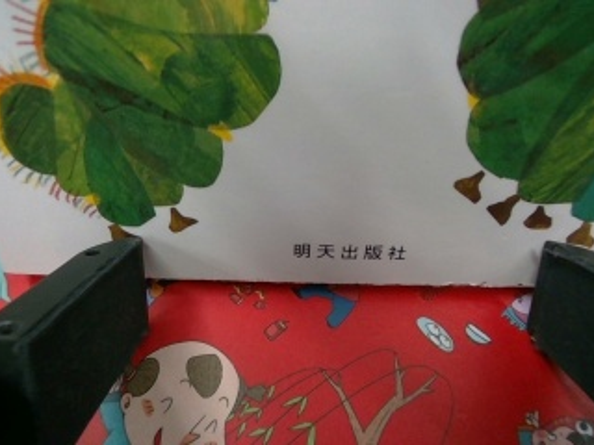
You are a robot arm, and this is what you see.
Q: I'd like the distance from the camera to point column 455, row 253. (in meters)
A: Approx. 0.082 m
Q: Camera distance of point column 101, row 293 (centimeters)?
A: Approx. 6.7 cm
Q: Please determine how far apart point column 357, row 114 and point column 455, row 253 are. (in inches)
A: Approx. 1.4 in
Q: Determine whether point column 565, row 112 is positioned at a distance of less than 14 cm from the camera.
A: Yes
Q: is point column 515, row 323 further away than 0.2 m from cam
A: No
